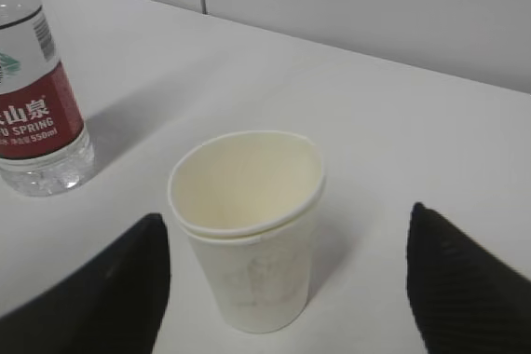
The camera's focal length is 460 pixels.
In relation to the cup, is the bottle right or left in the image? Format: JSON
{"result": "left"}
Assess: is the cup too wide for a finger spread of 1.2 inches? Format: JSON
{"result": true}
